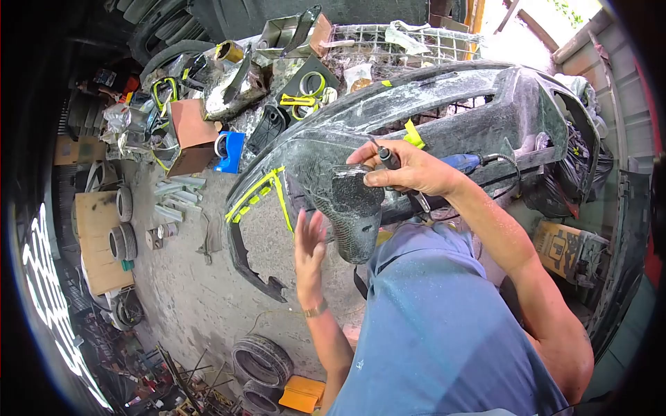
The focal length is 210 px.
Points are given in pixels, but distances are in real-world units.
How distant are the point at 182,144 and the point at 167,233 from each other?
2131 millimetres

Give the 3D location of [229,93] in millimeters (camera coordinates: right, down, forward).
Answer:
(-396, -393, 588)

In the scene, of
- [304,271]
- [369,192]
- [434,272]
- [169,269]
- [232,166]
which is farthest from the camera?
[169,269]

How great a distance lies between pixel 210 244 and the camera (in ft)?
5.91

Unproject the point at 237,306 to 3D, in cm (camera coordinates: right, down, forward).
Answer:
(-111.8, 105.8, 188.4)

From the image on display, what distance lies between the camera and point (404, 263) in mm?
402

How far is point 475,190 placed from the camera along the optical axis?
0.25 meters

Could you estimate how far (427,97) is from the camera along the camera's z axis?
16.79 inches

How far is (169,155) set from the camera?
2.122ft

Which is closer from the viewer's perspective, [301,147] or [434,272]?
[434,272]

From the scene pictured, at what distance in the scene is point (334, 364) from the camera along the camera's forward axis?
368 millimetres

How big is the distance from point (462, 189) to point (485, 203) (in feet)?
0.15

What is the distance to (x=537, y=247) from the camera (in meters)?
0.99

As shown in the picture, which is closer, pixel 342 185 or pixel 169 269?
pixel 342 185

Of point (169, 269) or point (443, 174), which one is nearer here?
point (443, 174)

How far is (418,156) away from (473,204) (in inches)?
4.25

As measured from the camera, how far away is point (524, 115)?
1.271ft

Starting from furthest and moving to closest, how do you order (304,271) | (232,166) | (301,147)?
(232,166), (301,147), (304,271)

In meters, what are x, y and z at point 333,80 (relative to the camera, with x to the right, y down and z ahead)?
(-0.031, -0.394, 0.583)

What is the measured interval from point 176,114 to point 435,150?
0.90 m

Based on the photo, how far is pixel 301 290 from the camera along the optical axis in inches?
15.02

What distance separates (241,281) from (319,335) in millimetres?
1813

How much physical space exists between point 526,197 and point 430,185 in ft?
4.79
